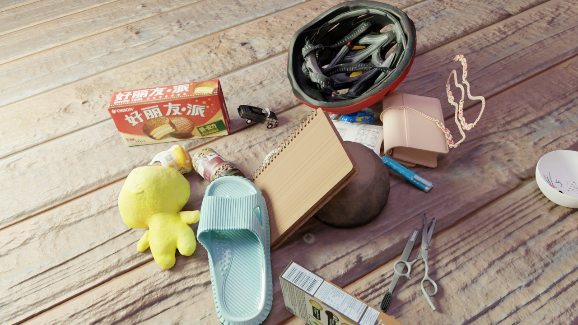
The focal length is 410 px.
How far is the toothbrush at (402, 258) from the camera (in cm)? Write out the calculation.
Edge pixels: (416, 227), (382, 310)
True span parallel to the image plane ≈ 14.3 cm
Apparent span = √((416 − 382)² + (310 − 227)²) = 90 px
Depth = focal length × true span / apparent span = 410 × 14.3 / 90 = 65.1 cm
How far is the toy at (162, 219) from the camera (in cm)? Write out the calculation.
Edge pixels: (162, 166), (162, 269)
True span parallel to the image plane ≈ 18.3 cm
Apparent span = 269 − 166 = 103 px
Depth = focal length × true span / apparent span = 410 × 18.3 / 103 = 72.8 cm
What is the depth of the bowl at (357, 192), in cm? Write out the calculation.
Edge pixels: (368, 147), (335, 227)
True span parallel to the image plane ≈ 15.3 cm
Apparent span = √((368 − 335)² + (227 − 147)²) = 87 px
Depth = focal length × true span / apparent span = 410 × 15.3 / 87 = 72.1 cm
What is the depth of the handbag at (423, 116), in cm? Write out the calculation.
Edge pixels: (384, 155), (482, 96)
True span parallel to the image plane ≈ 21.8 cm
Apparent span = √((482 − 384)² + (155 − 96)²) = 114 px
Depth = focal length × true span / apparent span = 410 × 21.8 / 114 = 78.4 cm
